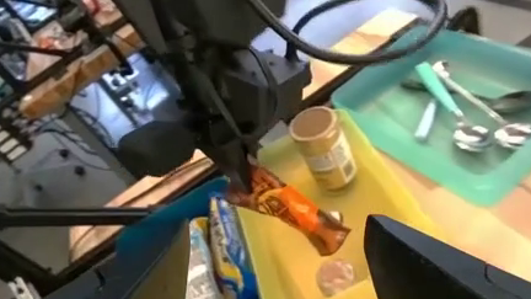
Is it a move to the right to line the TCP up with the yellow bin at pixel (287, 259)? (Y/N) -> Y
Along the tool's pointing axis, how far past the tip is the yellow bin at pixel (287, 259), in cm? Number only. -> 34.1
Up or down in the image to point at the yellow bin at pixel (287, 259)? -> down
